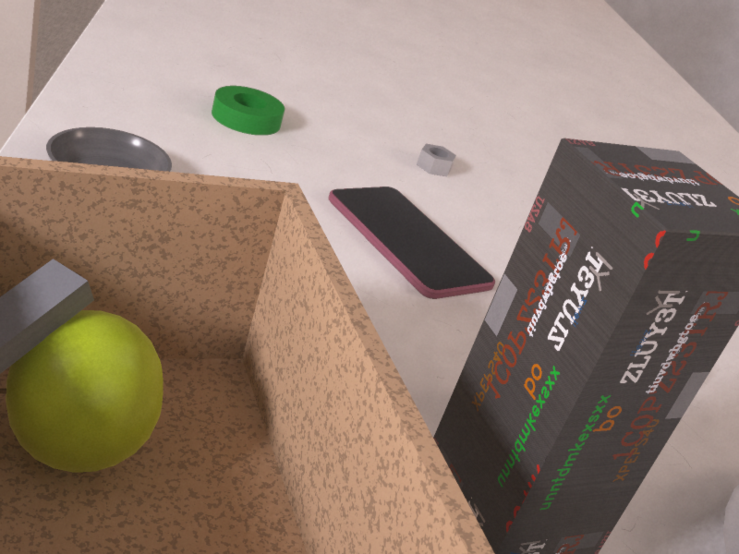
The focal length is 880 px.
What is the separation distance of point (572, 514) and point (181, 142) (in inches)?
18.97

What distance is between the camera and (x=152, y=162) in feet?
2.262

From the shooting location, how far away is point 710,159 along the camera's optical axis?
1.141m

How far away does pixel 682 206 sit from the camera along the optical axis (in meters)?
0.349

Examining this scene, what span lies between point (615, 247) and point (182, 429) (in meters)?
0.248

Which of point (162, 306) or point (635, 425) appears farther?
point (162, 306)

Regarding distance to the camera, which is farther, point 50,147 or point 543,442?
point 50,147

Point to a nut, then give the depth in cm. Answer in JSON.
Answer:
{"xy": [436, 160], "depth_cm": 84.1}

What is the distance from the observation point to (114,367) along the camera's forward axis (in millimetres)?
390

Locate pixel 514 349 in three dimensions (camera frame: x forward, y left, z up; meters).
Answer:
(0.407, -0.067, -0.033)

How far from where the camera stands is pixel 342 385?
0.392 meters

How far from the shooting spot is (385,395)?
35.3 cm

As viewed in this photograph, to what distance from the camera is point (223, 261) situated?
1.593ft

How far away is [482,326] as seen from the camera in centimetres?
43.0

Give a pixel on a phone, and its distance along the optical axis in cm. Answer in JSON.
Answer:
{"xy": [412, 242], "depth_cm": 70.5}

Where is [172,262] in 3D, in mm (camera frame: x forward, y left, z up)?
(475, 106, 8)

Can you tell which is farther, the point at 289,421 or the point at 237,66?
the point at 237,66

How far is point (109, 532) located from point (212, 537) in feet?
0.155

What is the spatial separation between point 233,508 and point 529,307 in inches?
6.90
